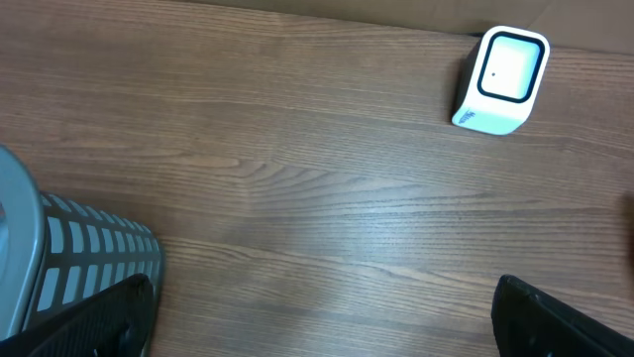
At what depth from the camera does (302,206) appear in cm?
46.1

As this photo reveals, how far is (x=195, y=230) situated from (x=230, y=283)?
8.9cm

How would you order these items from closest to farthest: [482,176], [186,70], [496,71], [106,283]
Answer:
[106,283] → [496,71] → [482,176] → [186,70]

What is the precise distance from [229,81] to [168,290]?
1.036 feet

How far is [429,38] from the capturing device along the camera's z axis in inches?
20.20

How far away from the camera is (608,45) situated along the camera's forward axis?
493 mm

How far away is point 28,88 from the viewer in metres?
0.496

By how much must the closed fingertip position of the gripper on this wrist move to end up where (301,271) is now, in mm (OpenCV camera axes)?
(-23, 93, 349)

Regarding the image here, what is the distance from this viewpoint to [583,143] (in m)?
0.480

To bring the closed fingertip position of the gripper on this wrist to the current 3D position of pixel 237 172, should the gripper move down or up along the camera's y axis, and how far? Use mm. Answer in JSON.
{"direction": "up", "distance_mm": 45}

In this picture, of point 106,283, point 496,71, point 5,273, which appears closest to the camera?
point 5,273

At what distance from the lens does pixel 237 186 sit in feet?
1.529

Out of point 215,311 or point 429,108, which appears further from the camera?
point 429,108

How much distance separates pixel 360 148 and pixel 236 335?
12.25 inches

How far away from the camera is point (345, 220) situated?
1.500ft

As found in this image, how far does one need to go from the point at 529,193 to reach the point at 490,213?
0.067 m

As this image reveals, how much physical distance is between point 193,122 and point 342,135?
225 millimetres

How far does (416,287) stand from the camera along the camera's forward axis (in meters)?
0.440

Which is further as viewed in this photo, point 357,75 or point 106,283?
point 357,75

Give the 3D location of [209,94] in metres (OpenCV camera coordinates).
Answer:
(-0.169, -0.131, 0.494)

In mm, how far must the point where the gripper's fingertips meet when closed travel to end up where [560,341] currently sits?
59

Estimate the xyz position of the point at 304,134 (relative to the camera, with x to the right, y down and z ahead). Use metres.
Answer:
(-0.022, -0.067, 0.482)

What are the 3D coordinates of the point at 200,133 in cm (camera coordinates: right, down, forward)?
(-17.8, -6.9, 48.2)

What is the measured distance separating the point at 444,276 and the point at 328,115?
28.3 centimetres

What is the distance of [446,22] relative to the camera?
1.625 feet

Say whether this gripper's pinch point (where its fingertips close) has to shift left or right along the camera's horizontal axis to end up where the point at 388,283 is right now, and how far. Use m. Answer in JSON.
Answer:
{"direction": "right", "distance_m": 0.096}
